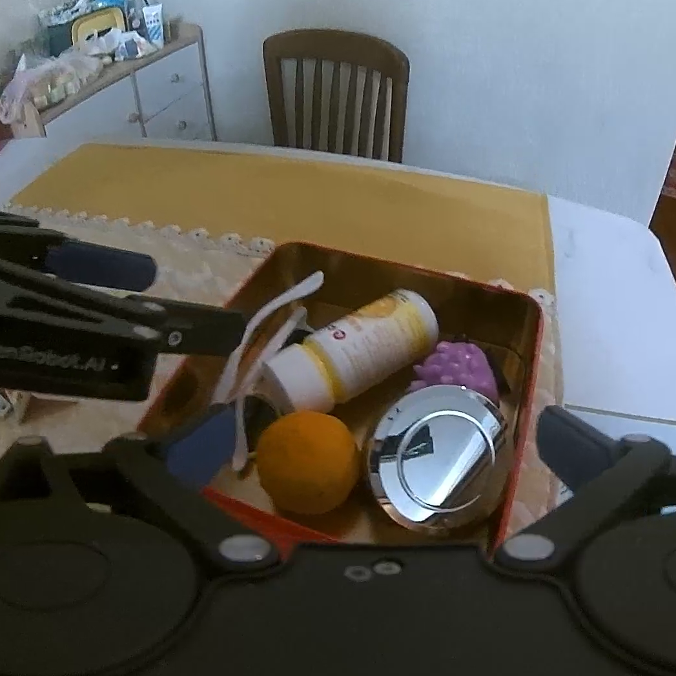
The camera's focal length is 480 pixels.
with the round chrome disc @ <437, 458> as reference, is the yellow-and-white bottle @ <360, 347> up or down in the image
up
which way would the purple knobbly ball @ <456, 365> have to go, left or right, to be in the middle of the frame horizontally?
left
In the wrist camera image, does the yellow-and-white bottle @ <360, 347> need to be moved right or left to be at the red metal tin @ <535, 347>?
right
